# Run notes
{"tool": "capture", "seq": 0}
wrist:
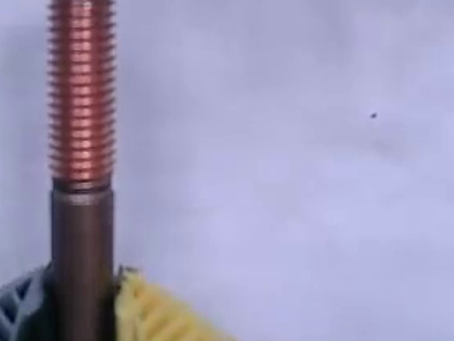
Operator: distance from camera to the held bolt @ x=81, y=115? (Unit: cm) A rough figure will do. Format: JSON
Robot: {"answer_cm": 11}
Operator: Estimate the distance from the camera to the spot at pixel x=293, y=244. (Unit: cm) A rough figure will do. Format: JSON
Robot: {"answer_cm": 14}
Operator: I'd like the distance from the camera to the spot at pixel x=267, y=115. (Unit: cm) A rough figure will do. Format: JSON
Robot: {"answer_cm": 13}
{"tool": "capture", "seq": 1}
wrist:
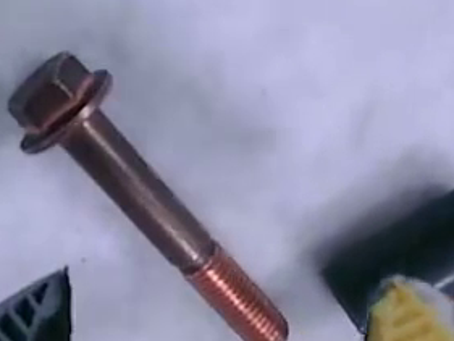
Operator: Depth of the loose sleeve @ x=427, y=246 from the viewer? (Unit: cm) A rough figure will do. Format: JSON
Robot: {"answer_cm": 14}
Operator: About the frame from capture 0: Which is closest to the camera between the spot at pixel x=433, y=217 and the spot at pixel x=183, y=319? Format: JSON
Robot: {"answer": "spot at pixel x=183, y=319"}
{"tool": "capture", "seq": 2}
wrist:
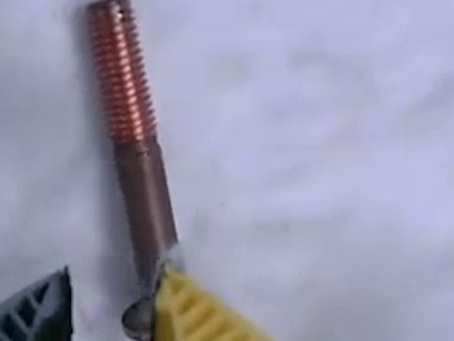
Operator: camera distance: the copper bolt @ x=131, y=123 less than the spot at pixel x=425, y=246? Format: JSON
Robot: {"answer": true}
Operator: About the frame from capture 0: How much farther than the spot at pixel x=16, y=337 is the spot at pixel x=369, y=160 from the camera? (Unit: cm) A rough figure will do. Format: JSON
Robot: {"answer_cm": 3}
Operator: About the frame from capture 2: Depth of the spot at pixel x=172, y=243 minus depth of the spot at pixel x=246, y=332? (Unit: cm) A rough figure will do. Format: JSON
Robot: {"answer_cm": 3}
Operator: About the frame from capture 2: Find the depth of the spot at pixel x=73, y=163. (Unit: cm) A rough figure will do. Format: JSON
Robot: {"answer_cm": 14}
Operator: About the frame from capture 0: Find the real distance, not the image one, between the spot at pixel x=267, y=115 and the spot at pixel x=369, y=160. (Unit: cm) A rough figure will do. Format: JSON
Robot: {"answer_cm": 2}
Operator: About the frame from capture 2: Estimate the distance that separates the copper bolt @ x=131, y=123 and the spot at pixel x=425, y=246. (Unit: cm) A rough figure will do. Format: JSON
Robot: {"answer_cm": 7}
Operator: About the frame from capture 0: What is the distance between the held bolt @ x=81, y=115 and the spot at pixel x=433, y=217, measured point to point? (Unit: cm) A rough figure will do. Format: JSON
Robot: {"answer_cm": 7}
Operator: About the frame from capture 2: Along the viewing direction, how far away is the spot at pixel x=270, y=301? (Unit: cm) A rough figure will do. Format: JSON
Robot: {"answer_cm": 16}
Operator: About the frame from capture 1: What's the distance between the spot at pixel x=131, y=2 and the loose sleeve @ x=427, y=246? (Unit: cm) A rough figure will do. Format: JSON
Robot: {"answer_cm": 7}
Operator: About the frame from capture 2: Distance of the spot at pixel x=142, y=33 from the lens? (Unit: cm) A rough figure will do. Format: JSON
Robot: {"answer_cm": 14}
